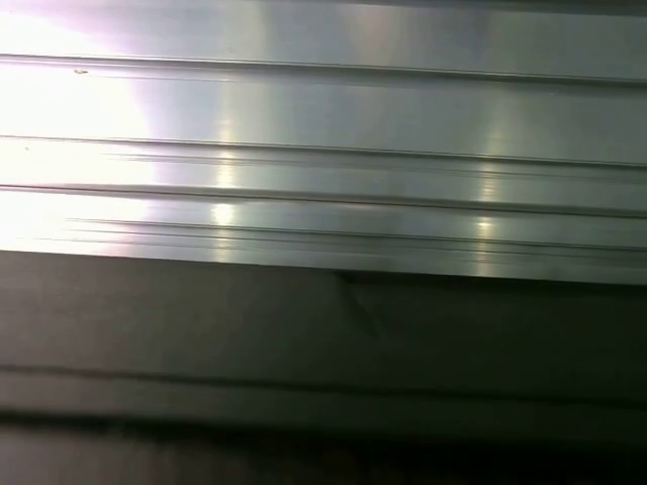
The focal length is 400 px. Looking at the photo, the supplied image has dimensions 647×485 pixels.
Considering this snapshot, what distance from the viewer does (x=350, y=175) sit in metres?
0.204

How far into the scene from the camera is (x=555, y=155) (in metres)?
0.198

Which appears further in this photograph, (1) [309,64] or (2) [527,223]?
(2) [527,223]

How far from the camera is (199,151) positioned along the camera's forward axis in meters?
0.204

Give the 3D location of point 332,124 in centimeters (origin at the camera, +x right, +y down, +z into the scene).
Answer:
(0.5, -6.2, 19.7)

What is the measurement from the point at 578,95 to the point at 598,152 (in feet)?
0.100

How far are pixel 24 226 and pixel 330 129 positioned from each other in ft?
0.588

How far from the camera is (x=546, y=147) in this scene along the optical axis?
0.645 feet

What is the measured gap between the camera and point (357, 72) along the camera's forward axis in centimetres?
19.0

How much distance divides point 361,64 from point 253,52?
0.052 m

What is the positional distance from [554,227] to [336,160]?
124 millimetres

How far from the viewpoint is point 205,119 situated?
198mm

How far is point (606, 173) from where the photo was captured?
0.660 ft

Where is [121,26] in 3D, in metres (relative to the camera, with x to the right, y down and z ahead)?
(-0.096, -0.107, 0.190)

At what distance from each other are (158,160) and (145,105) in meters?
0.027

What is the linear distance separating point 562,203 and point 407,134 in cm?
9.1

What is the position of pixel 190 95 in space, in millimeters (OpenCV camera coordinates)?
(-64, -76, 196)

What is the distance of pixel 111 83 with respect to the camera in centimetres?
19.5

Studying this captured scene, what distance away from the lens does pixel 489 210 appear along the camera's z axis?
0.212m

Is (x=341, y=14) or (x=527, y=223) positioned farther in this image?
(x=527, y=223)
